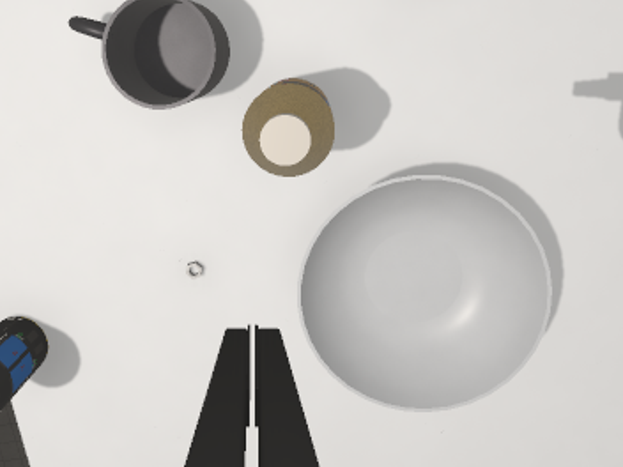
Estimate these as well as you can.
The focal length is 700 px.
Before grasping the mug, what lateral and vertical alignment move is needed, in cm? Digits only. Count right and up as positive. -8, 3
does the bottle fall within 60 cm of gripper tips
Return a boolean. True
Determine whether the gripper is lined up with the spot at [310, 211] to a tolerance of 5 cm. Return a boolean. False
The spot at [422, 195], left or right of the fingertips, and how much, in cm? Digits only. Use signs: + is right. 13
Is the separation between the spot at [298, 133] and the tool tip below 40 cm? Return a boolean. True
how far ahead of the gripper tips is the mug along its axis
(in cm) Digits only. 44
